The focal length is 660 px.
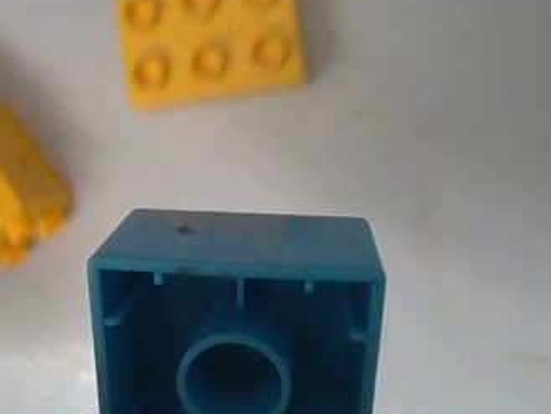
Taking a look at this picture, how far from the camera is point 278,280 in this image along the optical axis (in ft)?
0.27

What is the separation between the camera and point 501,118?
0.18 meters

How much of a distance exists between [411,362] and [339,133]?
2.68 inches

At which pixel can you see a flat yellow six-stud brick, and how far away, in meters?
(211, 29), 0.171 meters

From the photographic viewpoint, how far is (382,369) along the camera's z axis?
0.19m

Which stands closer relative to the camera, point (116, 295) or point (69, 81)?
point (116, 295)

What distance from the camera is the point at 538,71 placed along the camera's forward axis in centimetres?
17.9

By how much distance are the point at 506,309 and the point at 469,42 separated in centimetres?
7.3

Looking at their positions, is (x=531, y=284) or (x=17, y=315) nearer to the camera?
(x=531, y=284)

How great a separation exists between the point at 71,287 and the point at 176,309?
130 mm

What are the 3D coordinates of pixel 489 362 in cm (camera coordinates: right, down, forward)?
(5.9, 4.3, 18.6)

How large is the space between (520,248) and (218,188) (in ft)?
0.28

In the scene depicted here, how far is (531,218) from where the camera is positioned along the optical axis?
18.2 cm

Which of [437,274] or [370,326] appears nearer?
[370,326]

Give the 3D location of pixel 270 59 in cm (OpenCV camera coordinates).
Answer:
(-0.1, -3.8, 16.9)

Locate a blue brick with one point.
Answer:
[233, 386]

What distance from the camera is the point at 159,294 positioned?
3.32 inches

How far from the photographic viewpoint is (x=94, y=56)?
19.7 centimetres

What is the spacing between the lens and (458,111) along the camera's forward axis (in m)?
0.18
